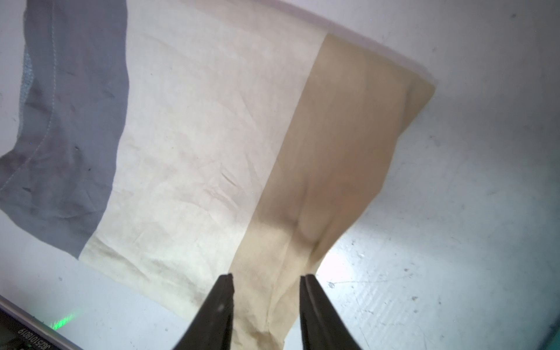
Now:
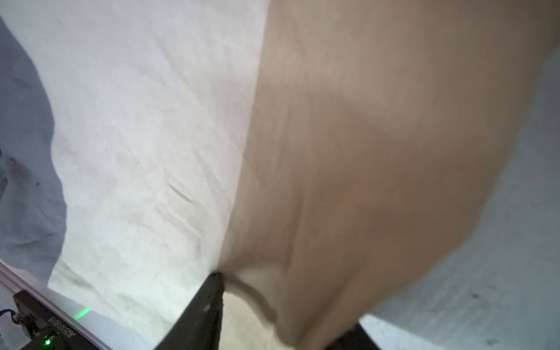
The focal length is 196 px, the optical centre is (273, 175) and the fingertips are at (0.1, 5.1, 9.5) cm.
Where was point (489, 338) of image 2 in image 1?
[413, 296]
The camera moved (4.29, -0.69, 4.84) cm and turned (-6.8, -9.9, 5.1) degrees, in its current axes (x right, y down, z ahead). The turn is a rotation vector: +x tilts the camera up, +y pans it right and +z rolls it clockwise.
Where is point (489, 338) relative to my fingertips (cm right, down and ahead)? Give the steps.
In image 1: (413, 296)
Lens distortion: small
With the camera's turn undone = (413, 296) rotated by (6.8, 9.9, -5.1) degrees = (471, 267)
Parallax in y = 267 - 338 = -71 px
Pixels from centre = 267 - 175 = 92 px
Depth = (focal length * move down - pixels from centre * move ahead) / parallax = (196 * (-0.69) - 92 * 4.84) / (-71) = (-135.24 - 445.28) / (-71) = -580.52 / (-71) = 8.2 cm
Right of the camera: about 9.0 cm
Down from the camera: about 6.4 cm
Offset = (right, down, depth) - fingertips = (9.0, 6.4, 8.2) - (0.1, 5.1, 9.5) = (8.9, 1.3, -1.3) cm
Would closing now pinch that exact spot? no
